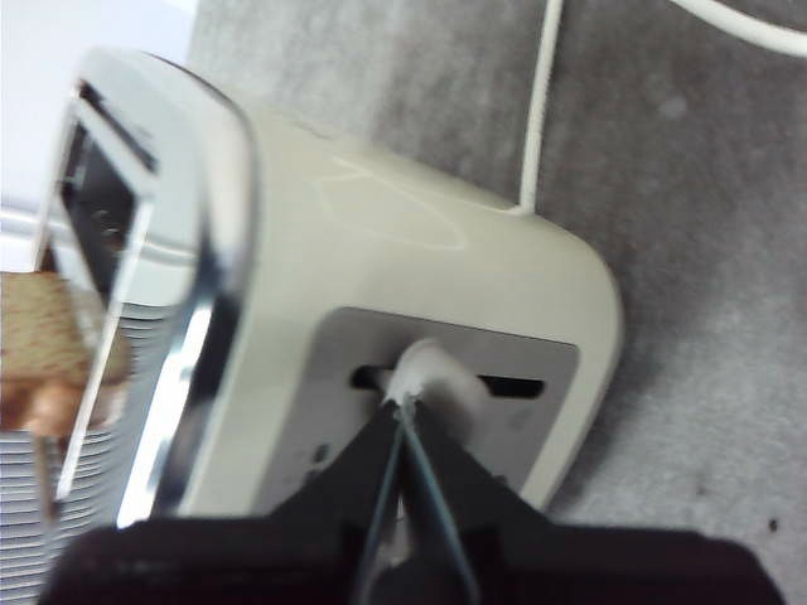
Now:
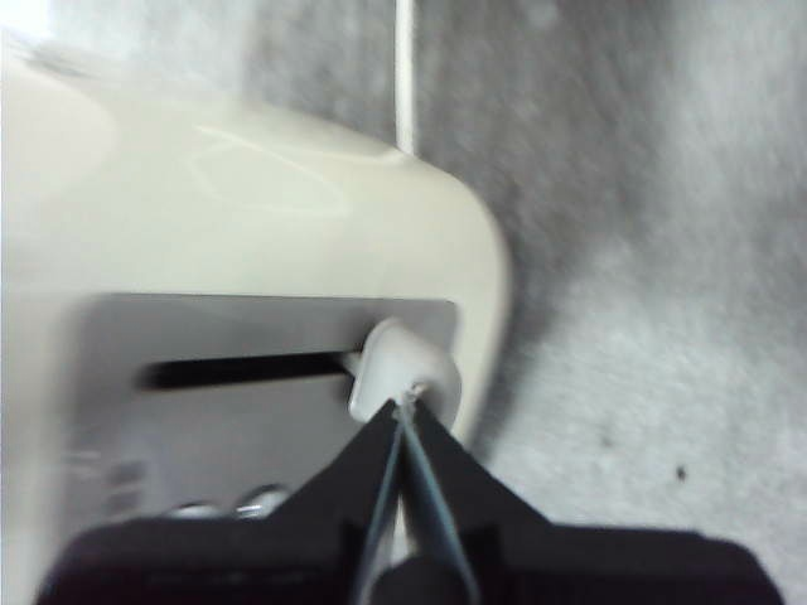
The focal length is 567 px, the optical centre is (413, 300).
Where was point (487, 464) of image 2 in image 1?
[579, 501]
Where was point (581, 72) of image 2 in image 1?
[705, 159]
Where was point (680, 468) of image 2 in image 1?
[773, 520]
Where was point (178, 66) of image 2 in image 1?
[310, 114]
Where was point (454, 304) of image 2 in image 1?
[576, 347]
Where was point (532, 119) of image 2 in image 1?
[653, 194]
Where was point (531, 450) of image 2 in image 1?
[625, 492]
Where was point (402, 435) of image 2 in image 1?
on the gripper
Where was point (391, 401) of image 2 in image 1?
on the gripper
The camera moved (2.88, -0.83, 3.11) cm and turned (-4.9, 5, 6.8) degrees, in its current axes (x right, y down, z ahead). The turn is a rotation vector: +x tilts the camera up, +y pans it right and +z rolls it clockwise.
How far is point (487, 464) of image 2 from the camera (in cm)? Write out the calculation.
Same point in image 1: (579, 501)
Lens distortion: small
Without the rotation = (579, 501) rotated by (4.9, -5, -6.8) degrees = (542, 427)
Parallax in x = 542 - 487 = 55 px
Pixels from centre = 542 - 413 = 129 px
Depth = (focal length · move right - pixels from centre · move ahead) / parallax = (567 · 2.88 - 129 · 3.11) / 55 = (1632.96 - 401.19) / 55 = 1231.77 / 55 = 22.4 cm
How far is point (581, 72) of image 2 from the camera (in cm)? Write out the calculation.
Same point in image 1: (705, 159)
Lens distortion: small
Without the rotation = (705, 159) rotated by (4.9, -5, -6.8) degrees = (631, 82)
Parallax in x = 631 - 581 = 50 px
Pixels from centre = 631 - 413 = 218 px
Depth = (focal length · move right - pixels from centre · move ahead) / parallax = (567 · 2.88 - 218 · 3.11) / 50 = (1632.96 - 677.98) / 50 = 954.98 / 50 = 19.1 cm
